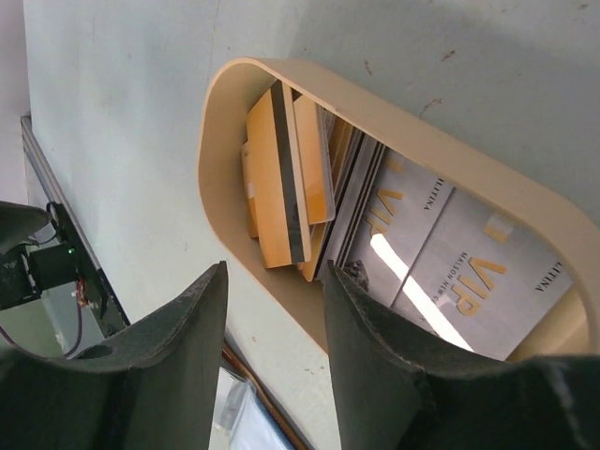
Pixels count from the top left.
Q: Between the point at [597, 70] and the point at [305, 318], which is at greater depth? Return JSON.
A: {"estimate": "point at [305, 318]"}
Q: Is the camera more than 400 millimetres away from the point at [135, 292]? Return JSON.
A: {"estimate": true}
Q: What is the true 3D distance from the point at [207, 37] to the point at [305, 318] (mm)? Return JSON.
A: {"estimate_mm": 190}
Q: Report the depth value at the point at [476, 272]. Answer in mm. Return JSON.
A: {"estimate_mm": 153}
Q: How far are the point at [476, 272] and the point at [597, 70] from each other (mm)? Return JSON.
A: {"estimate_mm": 74}
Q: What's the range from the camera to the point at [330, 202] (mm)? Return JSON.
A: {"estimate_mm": 160}
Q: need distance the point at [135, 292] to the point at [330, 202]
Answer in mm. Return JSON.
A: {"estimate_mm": 400}
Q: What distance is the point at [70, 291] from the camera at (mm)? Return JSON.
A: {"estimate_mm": 764}
